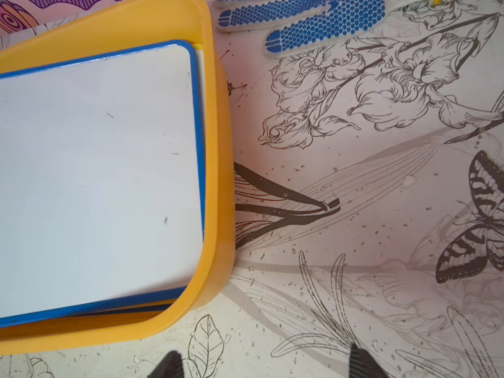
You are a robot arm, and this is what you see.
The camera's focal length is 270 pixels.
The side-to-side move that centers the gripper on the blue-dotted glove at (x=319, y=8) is 4.7 cm to the right.
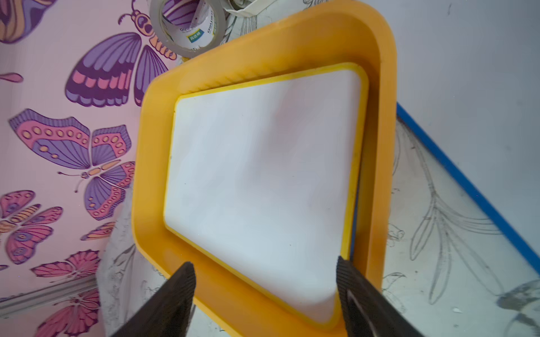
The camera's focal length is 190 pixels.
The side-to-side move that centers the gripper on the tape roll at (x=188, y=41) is 12.9 cm to the left.
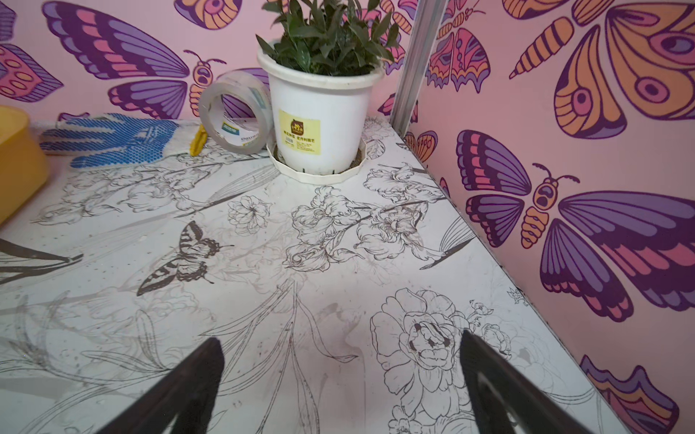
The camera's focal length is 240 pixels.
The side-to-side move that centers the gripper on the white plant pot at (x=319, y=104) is 2.9 cm to the left.
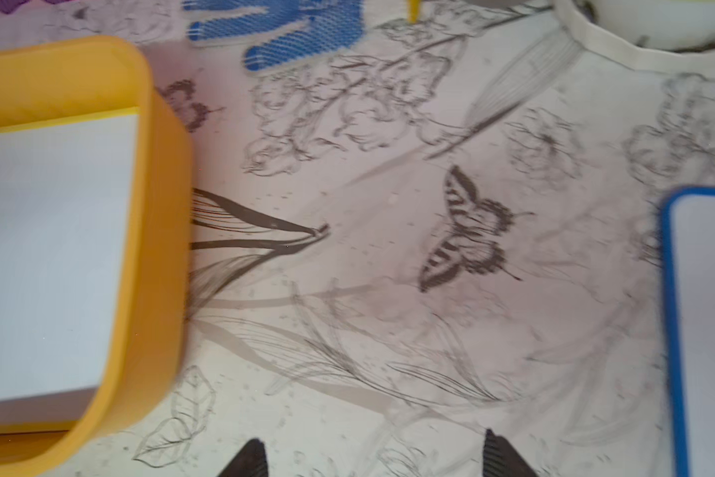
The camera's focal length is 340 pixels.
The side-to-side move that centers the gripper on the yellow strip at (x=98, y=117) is 23.9 cm to the left.
